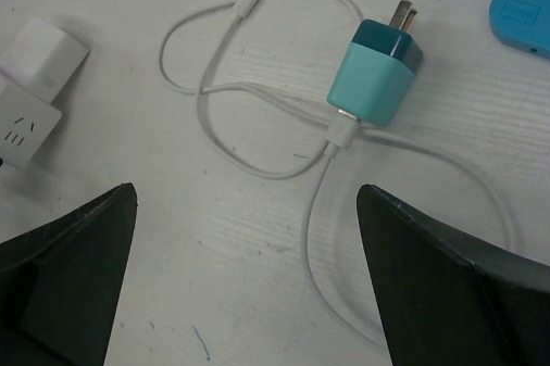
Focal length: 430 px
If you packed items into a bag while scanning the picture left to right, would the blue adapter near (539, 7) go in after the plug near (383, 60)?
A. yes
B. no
A.
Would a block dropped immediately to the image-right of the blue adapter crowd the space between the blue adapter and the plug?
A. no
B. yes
A.
